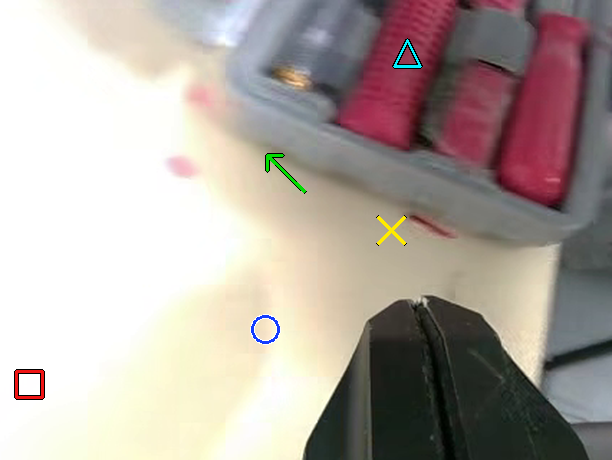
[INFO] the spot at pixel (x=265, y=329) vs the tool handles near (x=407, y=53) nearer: The spot at pixel (x=265, y=329)
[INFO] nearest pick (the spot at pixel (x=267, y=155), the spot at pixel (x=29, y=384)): The spot at pixel (x=29, y=384)
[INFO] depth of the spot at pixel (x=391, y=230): 16 cm
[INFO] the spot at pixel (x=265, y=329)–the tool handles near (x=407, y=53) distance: 10 cm
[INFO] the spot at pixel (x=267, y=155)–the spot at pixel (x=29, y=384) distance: 9 cm
